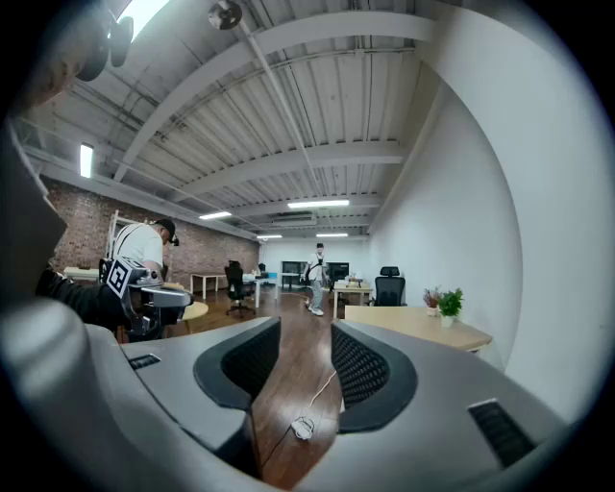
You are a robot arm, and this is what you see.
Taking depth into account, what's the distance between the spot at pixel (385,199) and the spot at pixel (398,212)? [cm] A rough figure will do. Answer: Around 81 centimeters
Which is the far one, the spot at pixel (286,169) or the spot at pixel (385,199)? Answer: The spot at pixel (385,199)
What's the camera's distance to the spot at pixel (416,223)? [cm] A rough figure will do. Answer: Around 239 centimeters
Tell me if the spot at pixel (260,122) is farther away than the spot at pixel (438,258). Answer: Yes
